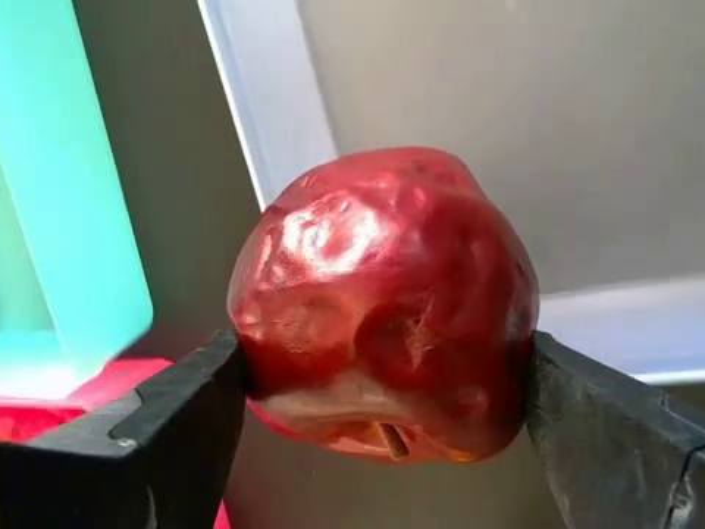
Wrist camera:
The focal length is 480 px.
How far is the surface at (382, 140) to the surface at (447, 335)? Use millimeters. approx. 133 millimeters
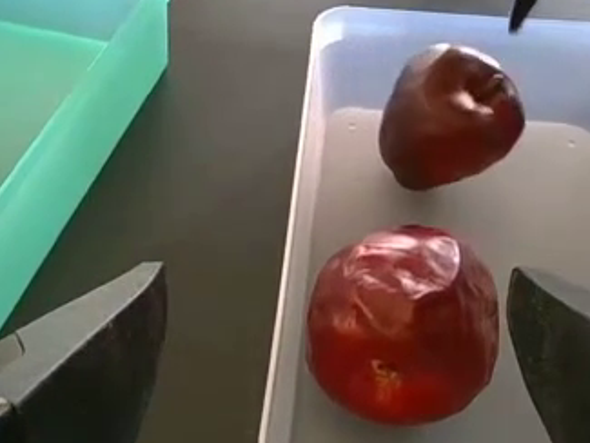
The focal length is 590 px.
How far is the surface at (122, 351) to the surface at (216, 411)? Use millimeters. approx. 182 millimeters
